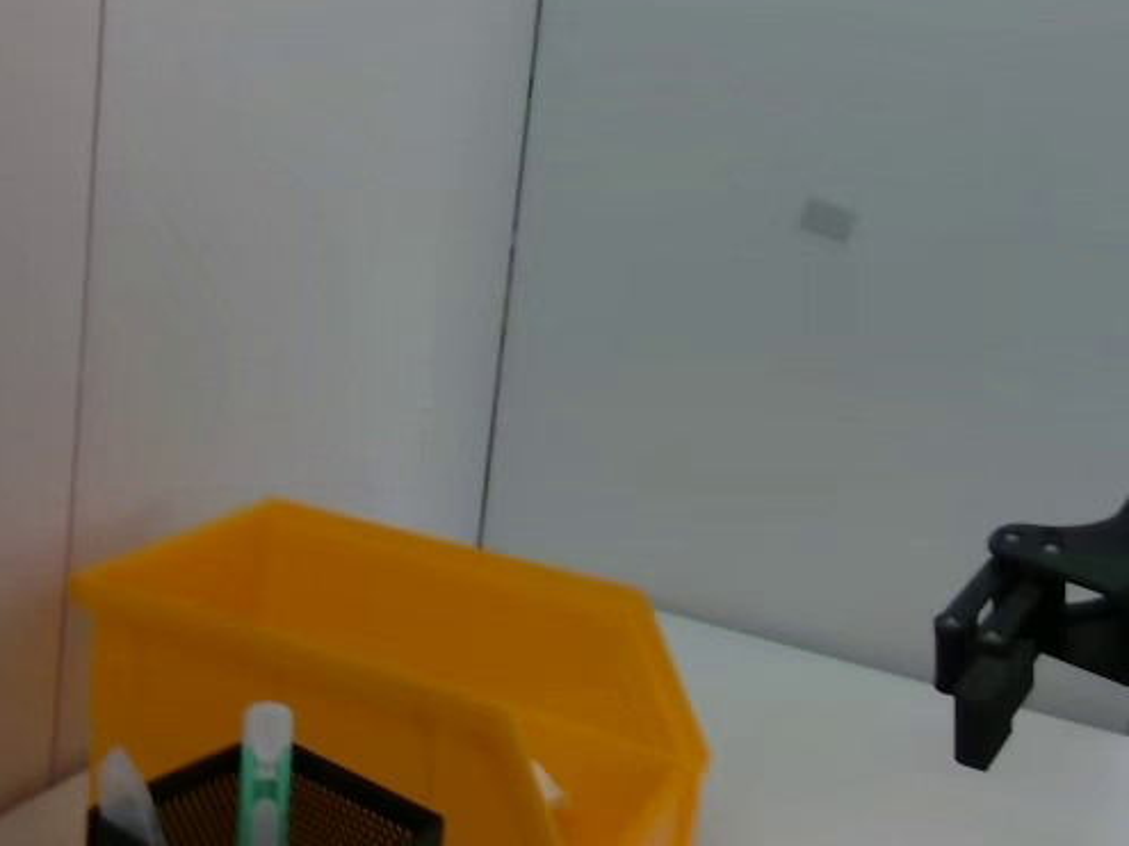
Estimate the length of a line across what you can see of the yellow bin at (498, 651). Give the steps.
True span ≈ 24.6 cm
Edges: (90, 610), (706, 750)
Apparent span = √((706 - 90)² + (750 - 610)²) = 632 px
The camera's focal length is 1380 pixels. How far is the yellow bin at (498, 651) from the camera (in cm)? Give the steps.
Distance from the camera = focal length × true span / apparent span = 1380 × 24.6 / 632 = 53.7 cm
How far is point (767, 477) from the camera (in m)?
0.86
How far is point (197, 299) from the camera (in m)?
0.65
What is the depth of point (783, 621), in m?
0.86
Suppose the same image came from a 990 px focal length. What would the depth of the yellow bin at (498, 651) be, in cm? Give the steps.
Distance from the camera = focal length × true span / apparent span = 990 × 24.6 / 632 = 38.5 cm
